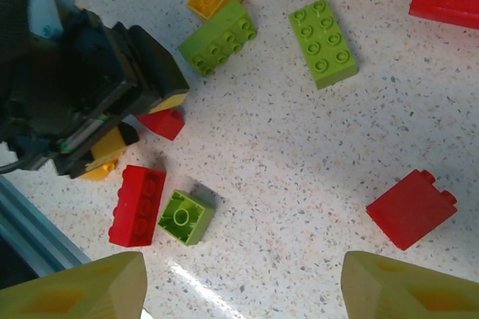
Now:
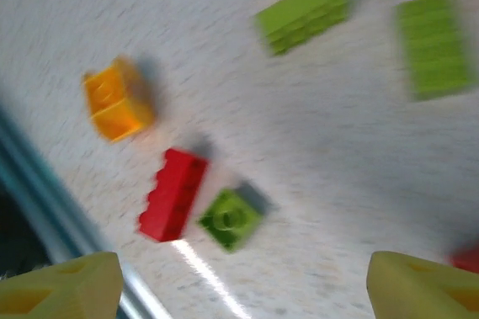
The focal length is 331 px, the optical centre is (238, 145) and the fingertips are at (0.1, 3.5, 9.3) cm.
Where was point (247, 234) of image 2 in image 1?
[203, 227]
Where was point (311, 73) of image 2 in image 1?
[235, 84]
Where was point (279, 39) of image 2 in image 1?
[200, 61]
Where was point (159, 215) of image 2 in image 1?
[124, 224]
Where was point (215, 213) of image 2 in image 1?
[173, 214]
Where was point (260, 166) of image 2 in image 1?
[207, 168]
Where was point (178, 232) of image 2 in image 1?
[149, 239]
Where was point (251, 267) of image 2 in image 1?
[212, 255]
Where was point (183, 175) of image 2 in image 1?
[141, 187]
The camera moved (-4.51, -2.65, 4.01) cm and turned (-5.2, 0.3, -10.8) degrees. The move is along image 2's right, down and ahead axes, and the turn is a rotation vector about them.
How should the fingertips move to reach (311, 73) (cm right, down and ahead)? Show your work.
In image 1: (235, 84)
Lens distortion: small
Without the rotation = (235, 84) rotated by (5.2, -0.3, 10.8) degrees = (248, 53)
Shift in x = 248 - 311 = -63 px
Pixels from centre = 248 - 238 = 10 px
Depth = (focal length * move right - pixels from centre * move ahead) / shift = (331 * (-4.51) - 10 * 4.01) / (-63) = (-1492.81 - 40.1) / (-63) = -1532.91 / (-63) = 24.3 cm
Right of the camera = (x - centre x) * depth / focal length = (311 - 238) * 24.3 / 331 = 5.4 cm
Down from the camera = (y - centre y) * depth / focal length = (73 - 145) * 24.3 / 331 = -5.3 cm
Offset = (right, down, depth) - fingertips = (5.4, -5.3, 24.3) - (0.1, 3.5, 9.3) = (5.3, -8.8, 15.0) cm
Between the fingers? no
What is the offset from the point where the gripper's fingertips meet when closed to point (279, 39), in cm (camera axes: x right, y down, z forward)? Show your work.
In image 1: (200, 61)
Lens distortion: small
Without the rotation = (200, 61) rotated by (5.2, -0.3, 10.8) degrees = (217, 22)
Shift in x = 217 - 279 = -62 px
Pixels from centre = 217 - 238 = -21 px
Depth = (focal length * move right - pixels from centre * move ahead) / shift = (331 * (-4.51) - (-21) * 4.01) / (-62) = (-1492.81 - (-84.21)) / (-62) = -1408.6 / (-62) = 22.7 cm
Right of the camera = (x - centre x) * depth / focal length = (279 - 238) * 22.7 / 331 = 2.8 cm
Down from the camera = (y - centre y) * depth / focal length = (39 - 145) * 22.7 / 331 = -7.3 cm
Offset = (right, down, depth) - fingertips = (2.8, -7.3, 22.7) - (0.1, 3.5, 9.3) = (2.7, -10.8, 13.4) cm
Between the fingers? no
